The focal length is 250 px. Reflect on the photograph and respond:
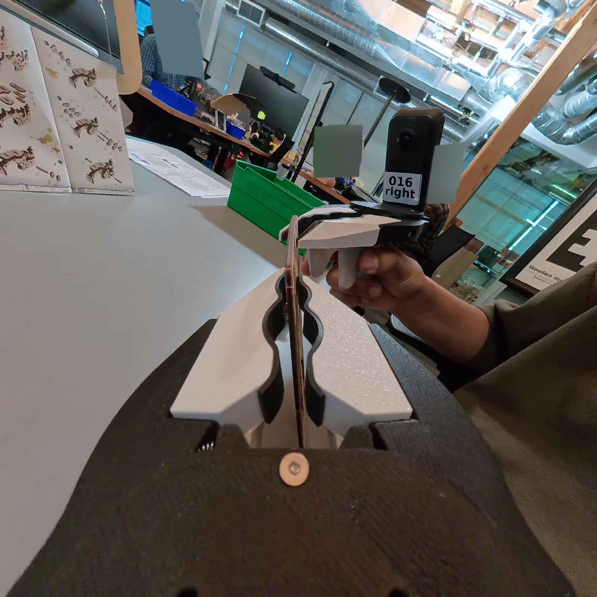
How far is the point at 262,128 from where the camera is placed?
338.6 centimetres

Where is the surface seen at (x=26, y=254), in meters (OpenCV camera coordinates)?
(-0.234, -0.038, 0.216)

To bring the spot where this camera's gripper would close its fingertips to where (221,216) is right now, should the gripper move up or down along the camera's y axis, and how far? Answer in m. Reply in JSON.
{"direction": "up", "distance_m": 0.155}

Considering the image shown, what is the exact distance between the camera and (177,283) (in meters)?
0.284

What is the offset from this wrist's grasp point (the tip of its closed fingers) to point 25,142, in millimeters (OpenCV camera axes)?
(-302, -158, 124)

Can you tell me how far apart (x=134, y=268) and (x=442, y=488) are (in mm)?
309

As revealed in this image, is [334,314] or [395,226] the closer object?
[334,314]

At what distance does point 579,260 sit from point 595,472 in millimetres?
608

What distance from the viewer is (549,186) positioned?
14.178 ft

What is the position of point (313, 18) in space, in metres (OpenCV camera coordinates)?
(0.253, -4.687, 4.198)

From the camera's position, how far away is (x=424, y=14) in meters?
3.403

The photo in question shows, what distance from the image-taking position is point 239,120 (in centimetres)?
335.5

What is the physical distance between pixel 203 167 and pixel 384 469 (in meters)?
0.912

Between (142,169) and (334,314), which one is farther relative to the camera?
(142,169)

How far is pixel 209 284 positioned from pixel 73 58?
1.040ft

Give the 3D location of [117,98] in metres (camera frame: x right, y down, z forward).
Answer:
(-0.256, -0.283, 0.354)

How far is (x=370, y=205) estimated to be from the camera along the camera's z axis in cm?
25.0

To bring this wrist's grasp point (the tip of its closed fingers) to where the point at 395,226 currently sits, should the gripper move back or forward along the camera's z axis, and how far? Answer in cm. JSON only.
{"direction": "forward", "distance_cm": 3.5}

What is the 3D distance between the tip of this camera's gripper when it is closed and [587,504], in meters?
0.262

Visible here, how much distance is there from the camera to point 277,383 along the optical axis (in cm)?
7.2

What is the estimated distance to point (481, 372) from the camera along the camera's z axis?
32.5 centimetres

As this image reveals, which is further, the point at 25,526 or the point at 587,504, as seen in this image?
the point at 587,504

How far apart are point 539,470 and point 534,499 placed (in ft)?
0.086

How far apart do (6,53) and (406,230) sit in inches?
16.92

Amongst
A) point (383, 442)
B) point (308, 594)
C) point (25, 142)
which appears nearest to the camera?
point (308, 594)

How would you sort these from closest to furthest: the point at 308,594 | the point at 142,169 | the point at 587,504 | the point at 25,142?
the point at 308,594 → the point at 587,504 → the point at 25,142 → the point at 142,169

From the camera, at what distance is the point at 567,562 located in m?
0.159
